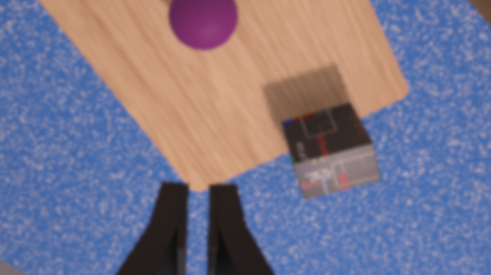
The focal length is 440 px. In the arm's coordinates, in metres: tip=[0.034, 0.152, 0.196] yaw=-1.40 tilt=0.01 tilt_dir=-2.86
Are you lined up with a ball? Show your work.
Ball: pixel (203, 16)
Where the gripper would land: (203, 11)
Gap right in the image ≈ -0.001 m
Gap up in the image ≈ -0.003 m
Image right, in the arm's axes = (cos(yaw), sin(yaw)) = (cos(-1.40), sin(-1.40)) = (0.170, -0.985)
Image up, in the arm's axes = (-sin(yaw), cos(yaw)) = (0.985, 0.170)
Move = gap right × image right + gap up × image up = -0.001 × (0.170, -0.985) + (-0.003) × (0.985, 0.170) = (-0.003, 0.000) m
Target = tip + move = (0.034, 0.152) + (-0.003, 0.000) = (0.031, 0.152) m
Length of the move = √((-0.003)² + 0.000²) = 0.003 m
Lined up (within 0.02 m)? 0.003 < 0.02, so yes
